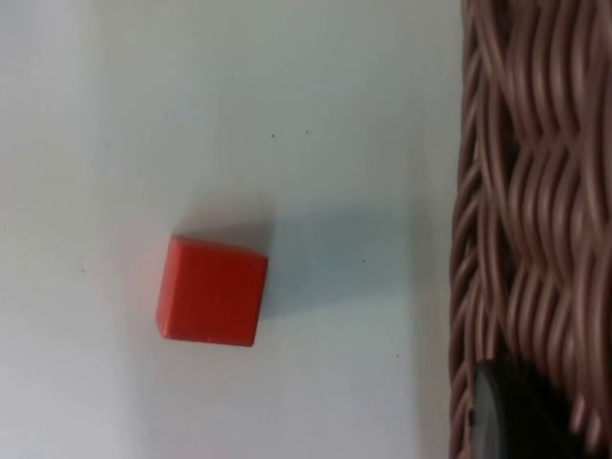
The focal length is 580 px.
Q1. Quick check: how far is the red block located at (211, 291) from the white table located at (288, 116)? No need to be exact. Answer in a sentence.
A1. From the red block located at (211, 291) to the white table located at (288, 116) it is 71 millimetres.

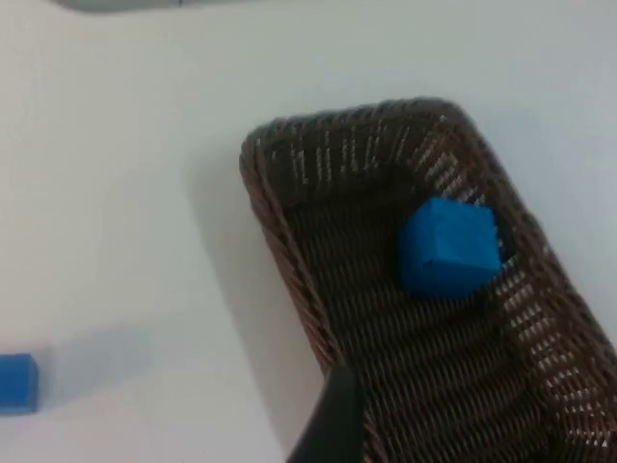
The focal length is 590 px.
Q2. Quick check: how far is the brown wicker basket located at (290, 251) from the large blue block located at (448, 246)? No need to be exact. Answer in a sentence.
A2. From the brown wicker basket located at (290, 251) to the large blue block located at (448, 246) it is 111 millimetres.

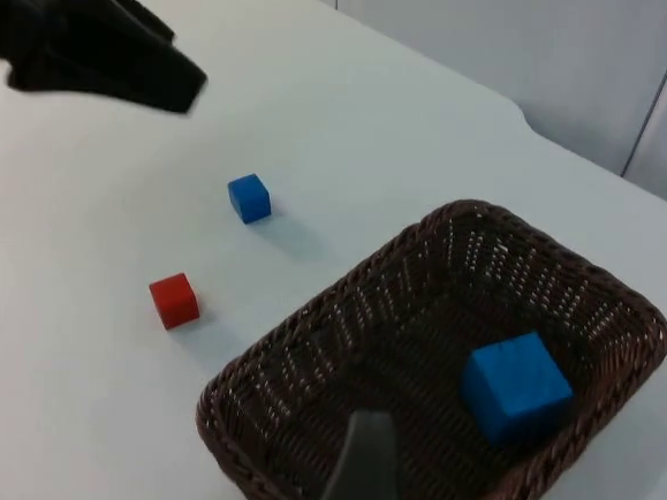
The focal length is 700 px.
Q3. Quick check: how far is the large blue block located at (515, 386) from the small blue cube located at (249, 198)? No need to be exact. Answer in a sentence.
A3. From the large blue block located at (515, 386) to the small blue cube located at (249, 198) it is 289 millimetres.

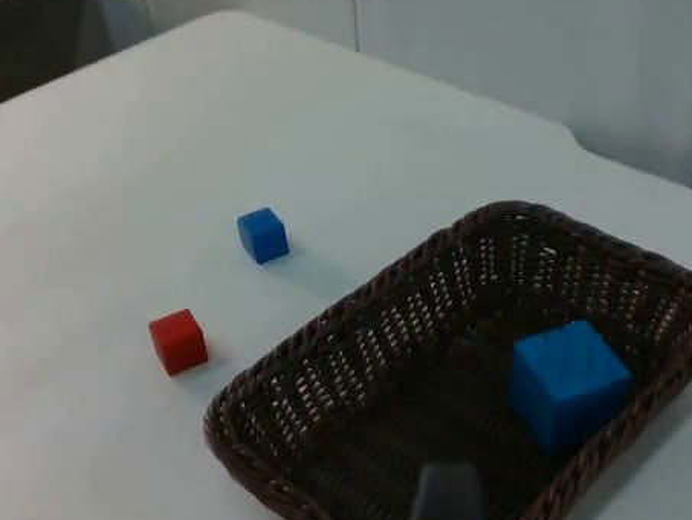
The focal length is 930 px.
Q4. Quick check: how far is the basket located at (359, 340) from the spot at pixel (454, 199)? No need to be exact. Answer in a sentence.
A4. From the basket located at (359, 340) to the spot at pixel (454, 199) it is 247 millimetres.

